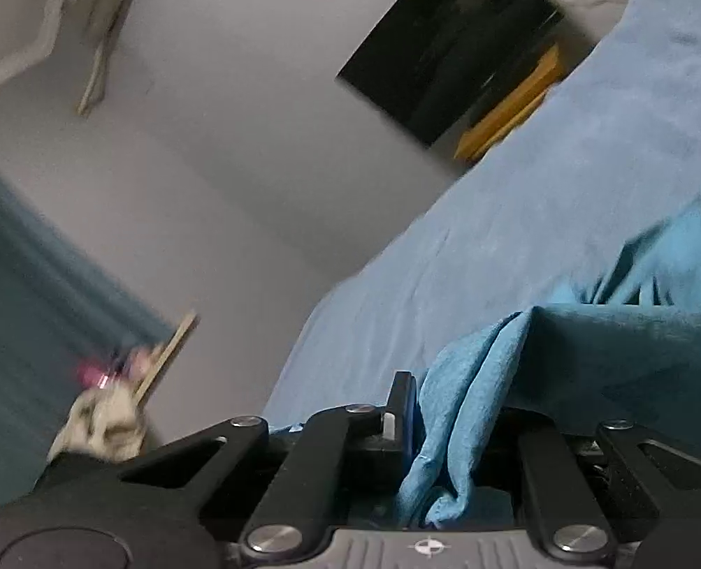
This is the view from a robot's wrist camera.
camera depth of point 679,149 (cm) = 51.5
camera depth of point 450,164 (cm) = 223.7
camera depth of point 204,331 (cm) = 253.8
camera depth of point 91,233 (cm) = 245.8
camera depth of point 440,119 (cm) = 197.4
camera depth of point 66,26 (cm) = 248.7
